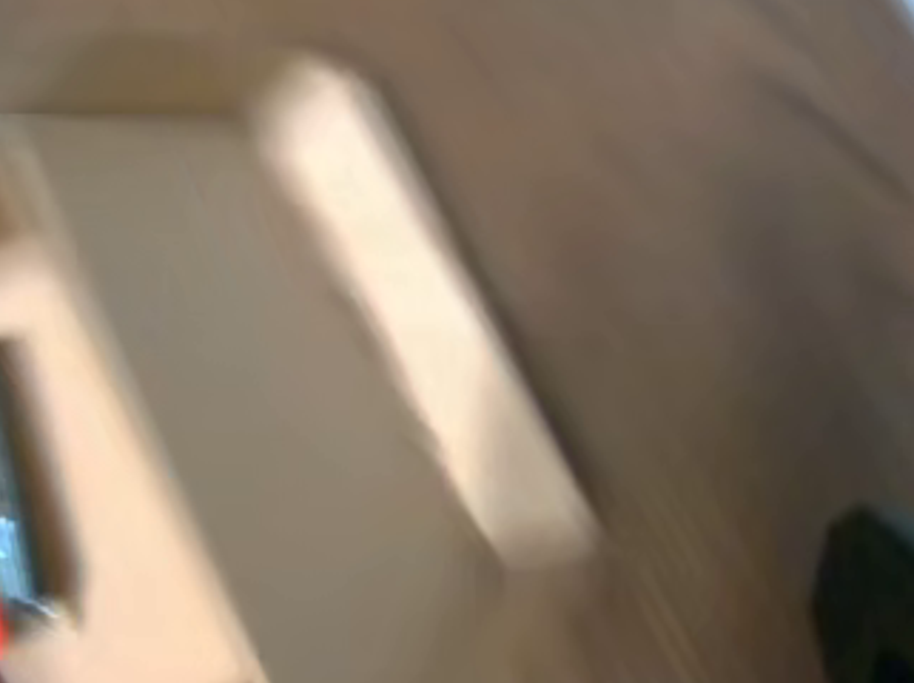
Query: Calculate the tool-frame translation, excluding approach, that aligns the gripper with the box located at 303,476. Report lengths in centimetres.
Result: It's 1.3 centimetres left and 11.1 centimetres down in the gripper's frame.
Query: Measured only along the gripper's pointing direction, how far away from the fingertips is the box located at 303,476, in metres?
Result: Roughly 0.162 metres.
